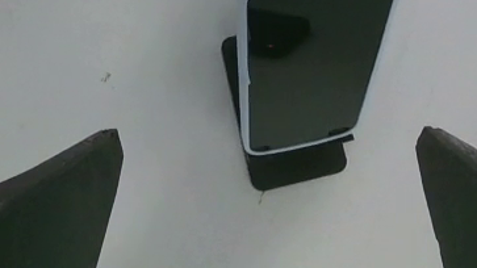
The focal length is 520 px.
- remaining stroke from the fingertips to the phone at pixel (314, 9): 3.3 inches
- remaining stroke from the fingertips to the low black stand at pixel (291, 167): 3.8 inches
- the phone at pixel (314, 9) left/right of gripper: right
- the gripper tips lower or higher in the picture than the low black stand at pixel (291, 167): higher
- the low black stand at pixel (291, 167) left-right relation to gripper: right
